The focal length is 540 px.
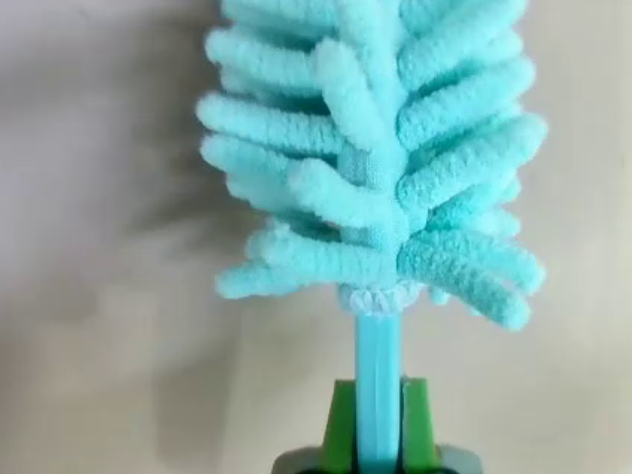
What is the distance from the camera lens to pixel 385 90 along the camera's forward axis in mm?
101

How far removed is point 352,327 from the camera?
197mm

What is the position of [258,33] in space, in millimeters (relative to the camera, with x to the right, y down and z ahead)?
(-13, -43, 108)

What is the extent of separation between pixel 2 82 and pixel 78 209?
4.2cm

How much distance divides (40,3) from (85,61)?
0.87 inches

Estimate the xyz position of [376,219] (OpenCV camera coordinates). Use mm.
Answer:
(12, -3, 104)

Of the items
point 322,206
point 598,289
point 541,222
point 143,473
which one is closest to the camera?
point 322,206

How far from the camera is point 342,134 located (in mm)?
104

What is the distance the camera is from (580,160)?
0.246 metres

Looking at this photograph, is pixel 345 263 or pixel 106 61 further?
pixel 106 61

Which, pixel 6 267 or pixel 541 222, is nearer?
pixel 6 267

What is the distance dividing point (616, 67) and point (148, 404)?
27.2cm

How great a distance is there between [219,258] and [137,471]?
79mm

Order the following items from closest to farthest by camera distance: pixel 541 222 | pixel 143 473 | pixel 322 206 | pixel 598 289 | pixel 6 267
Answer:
pixel 322 206
pixel 6 267
pixel 143 473
pixel 541 222
pixel 598 289

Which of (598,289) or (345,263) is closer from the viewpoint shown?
(345,263)

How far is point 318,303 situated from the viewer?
188 millimetres

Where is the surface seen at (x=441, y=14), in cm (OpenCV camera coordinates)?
(2.4, -4.5, 10.0)

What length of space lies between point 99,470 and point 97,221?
0.082 m

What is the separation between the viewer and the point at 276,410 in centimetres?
18.9

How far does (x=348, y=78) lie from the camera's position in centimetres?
9.4

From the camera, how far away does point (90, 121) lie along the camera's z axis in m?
0.141

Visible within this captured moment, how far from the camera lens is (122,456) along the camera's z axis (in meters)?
0.162
